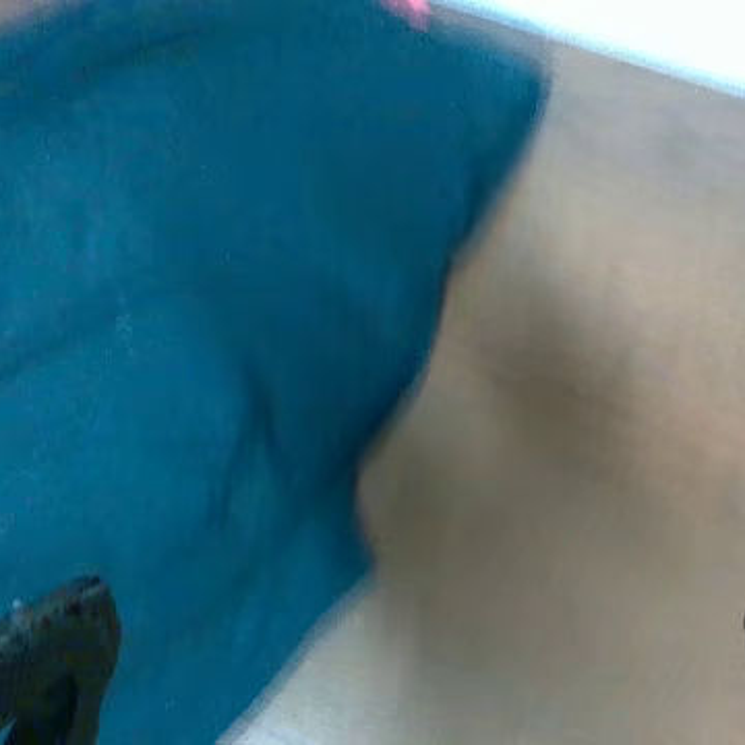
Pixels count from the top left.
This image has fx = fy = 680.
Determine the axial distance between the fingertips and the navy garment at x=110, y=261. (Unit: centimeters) 21.3 cm
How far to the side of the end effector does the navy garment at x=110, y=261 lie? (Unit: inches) left: 5.6 in
